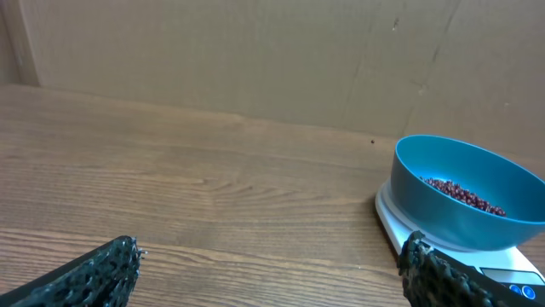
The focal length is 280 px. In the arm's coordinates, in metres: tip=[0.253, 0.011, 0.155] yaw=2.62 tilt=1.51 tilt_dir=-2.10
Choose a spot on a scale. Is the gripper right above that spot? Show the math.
Scale: at (504, 265)
Where the gripper would land: below the picture
Error right in the picture ≈ 0.283 m
Error up in the picture ≈ 0.138 m
Picture right, in the arm's axes = (cos(yaw), sin(yaw)) = (cos(2.62), sin(2.62)) = (-0.867, 0.498)
Picture up, in the arm's axes = (-sin(yaw), cos(yaw)) = (-0.498, -0.867)
Move = error right × picture right + error up × picture up = 0.283 × (-0.867, 0.498) + 0.138 × (-0.498, -0.867) = (-0.314, 0.021) m
Goal = tip + move = (0.253, 0.011) + (-0.314, 0.021) = (-0.061, 0.032) m
Length of the move = √((-0.314)² + 0.021²) = 0.315 m
Lined up (within 0.02 m)? 0.315 ≥ 0.02, so no
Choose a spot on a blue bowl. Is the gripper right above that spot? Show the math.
Blue bowl: at (432, 157)
Where the gripper would land: below the picture
Error right in the picture ≈ 0.242 m
Error up in the picture ≈ 0.275 m
Picture right, in the arm's axes = (cos(yaw), sin(yaw)) = (cos(2.62), sin(2.62)) = (-0.867, 0.498)
Picture up, in the arm's axes = (-sin(yaw), cos(yaw)) = (-0.498, -0.867)
Move = error right × picture right + error up × picture up = 0.242 × (-0.867, 0.498) + 0.275 × (-0.498, -0.867) = (-0.347, -0.118) m
Goal = tip + move = (0.253, 0.011) + (-0.347, -0.118) = (-0.094, -0.107) m
Length of the move = √((-0.347)² + (-0.118)²) = 0.367 m
Lined up (within 0.02 m)? 0.367 ≥ 0.02, so no
